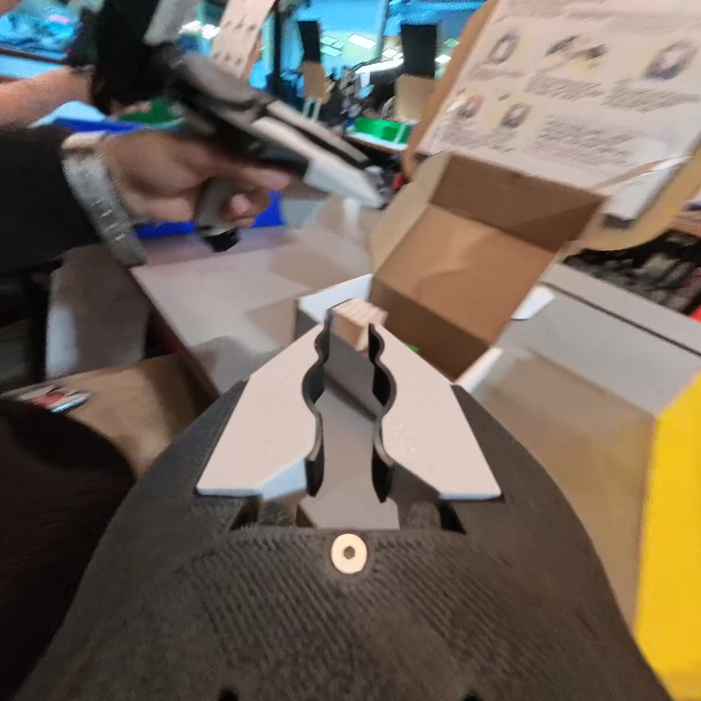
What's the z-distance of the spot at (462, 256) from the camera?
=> 0.30 m
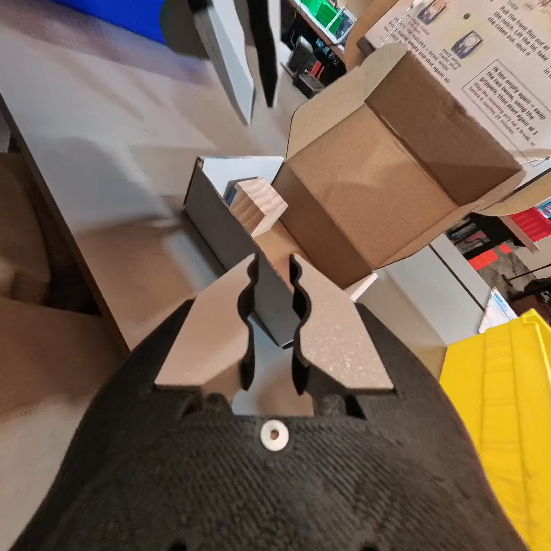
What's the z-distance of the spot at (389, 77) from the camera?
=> 0.23 m
